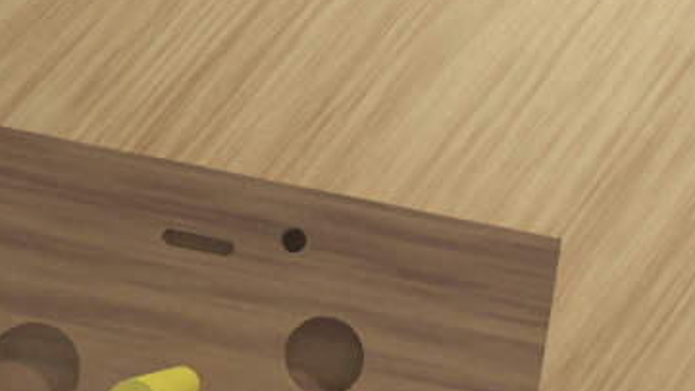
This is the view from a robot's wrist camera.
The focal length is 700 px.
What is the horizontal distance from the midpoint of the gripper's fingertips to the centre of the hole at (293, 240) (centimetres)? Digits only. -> 7
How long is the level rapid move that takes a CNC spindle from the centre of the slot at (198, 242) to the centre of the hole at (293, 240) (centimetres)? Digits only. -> 3
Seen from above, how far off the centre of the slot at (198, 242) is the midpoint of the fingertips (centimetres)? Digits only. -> 9
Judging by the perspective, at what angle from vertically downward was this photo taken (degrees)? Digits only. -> 10
